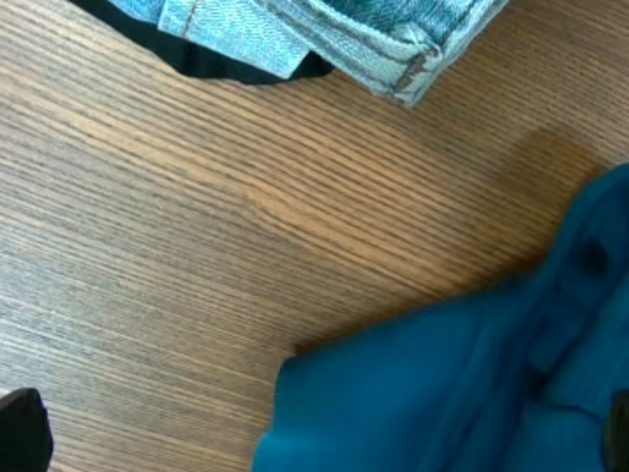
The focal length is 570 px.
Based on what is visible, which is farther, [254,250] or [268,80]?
[254,250]

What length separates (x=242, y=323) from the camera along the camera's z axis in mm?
211

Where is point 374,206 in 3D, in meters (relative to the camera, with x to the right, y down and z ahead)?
(0.021, -0.010, 0.200)

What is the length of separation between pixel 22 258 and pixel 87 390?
0.055 metres

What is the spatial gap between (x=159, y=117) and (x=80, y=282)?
0.066 meters

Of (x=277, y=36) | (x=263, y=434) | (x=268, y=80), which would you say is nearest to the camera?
(x=277, y=36)

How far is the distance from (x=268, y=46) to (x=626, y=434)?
0.104m

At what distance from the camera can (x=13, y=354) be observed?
0.695ft

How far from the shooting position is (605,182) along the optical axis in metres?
0.198

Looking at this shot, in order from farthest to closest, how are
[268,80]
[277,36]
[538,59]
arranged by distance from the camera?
1. [538,59]
2. [268,80]
3. [277,36]

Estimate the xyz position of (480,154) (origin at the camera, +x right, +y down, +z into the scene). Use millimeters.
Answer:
(57, -28, 196)

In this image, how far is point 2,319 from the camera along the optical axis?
208 mm

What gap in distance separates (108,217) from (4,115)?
0.152 feet

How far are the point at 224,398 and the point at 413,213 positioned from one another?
0.326 ft

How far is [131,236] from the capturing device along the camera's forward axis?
0.200 metres

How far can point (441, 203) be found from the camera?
0.657ft

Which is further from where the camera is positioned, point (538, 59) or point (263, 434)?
point (263, 434)

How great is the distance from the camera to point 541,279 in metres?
0.202

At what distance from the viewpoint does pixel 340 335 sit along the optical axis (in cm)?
21.4

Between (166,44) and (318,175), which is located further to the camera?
(318,175)

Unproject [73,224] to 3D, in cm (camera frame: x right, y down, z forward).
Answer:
(-8.3, -0.4, 19.8)

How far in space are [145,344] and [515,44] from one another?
0.167m

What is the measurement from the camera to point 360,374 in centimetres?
21.0
